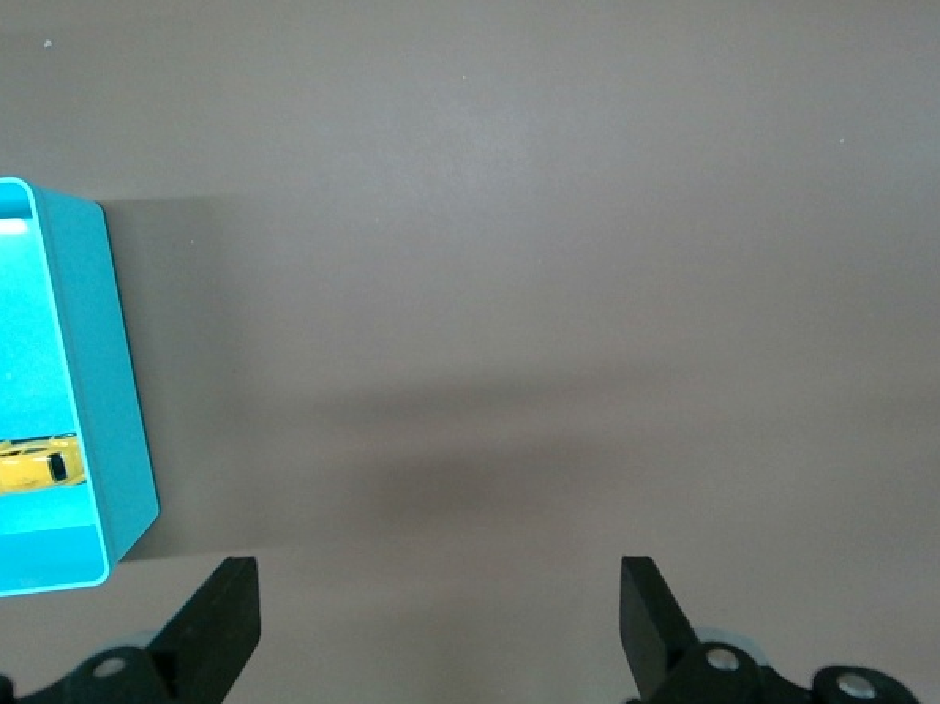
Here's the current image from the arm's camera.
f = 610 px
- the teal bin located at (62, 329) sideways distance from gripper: left 30.2 cm
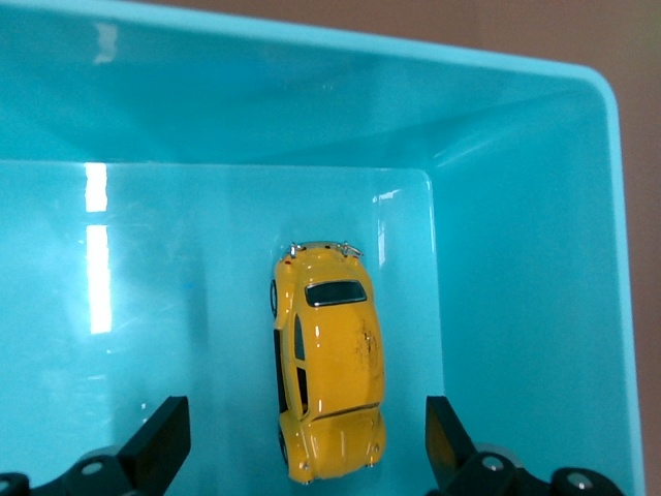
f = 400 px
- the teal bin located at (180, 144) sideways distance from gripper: left 5.0 cm
